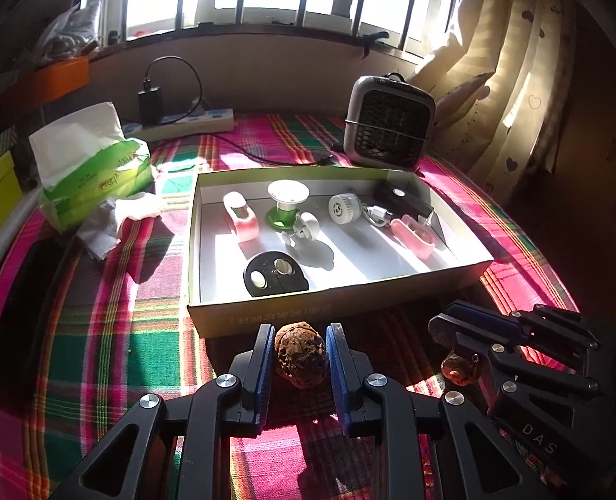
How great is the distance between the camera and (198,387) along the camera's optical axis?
0.396ft

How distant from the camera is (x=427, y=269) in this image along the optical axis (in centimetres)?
21.4

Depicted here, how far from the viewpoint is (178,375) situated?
0.12 meters

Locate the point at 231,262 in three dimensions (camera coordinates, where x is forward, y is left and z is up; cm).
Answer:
(18.8, 5.8, -0.9)

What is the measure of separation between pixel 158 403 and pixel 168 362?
81 millimetres

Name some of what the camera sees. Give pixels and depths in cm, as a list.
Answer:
- plaid cloth [91, 315]: 13.4 cm
- green tissue pack [91, 174]: 19.7 cm

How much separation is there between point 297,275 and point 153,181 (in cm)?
22.4

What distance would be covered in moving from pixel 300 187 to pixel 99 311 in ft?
0.63

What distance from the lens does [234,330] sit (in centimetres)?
14.1

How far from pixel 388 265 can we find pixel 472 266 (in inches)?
2.86

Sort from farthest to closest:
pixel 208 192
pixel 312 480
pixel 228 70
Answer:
pixel 228 70, pixel 208 192, pixel 312 480

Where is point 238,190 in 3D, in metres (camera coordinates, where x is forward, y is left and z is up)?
(0.237, 0.067, 0.058)

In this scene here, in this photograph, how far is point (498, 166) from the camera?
2.298 feet

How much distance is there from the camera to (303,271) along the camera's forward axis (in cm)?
19.2

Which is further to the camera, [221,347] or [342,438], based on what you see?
[221,347]

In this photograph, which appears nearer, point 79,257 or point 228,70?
point 79,257

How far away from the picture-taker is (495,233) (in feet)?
0.97

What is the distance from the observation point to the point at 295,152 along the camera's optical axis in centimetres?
35.1
